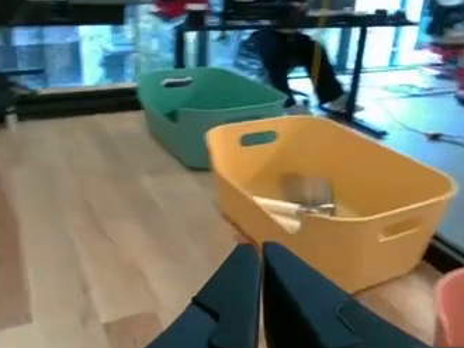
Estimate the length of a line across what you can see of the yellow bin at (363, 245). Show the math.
Physical size ~ 21.5 cm
Opposite edges: (209, 138), (425, 247)
Size in the image = sqrt((425 - 209)**2 + (247 - 138)**2) = 242 px
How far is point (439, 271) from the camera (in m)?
0.379
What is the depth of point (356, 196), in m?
0.452
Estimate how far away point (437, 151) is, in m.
2.928
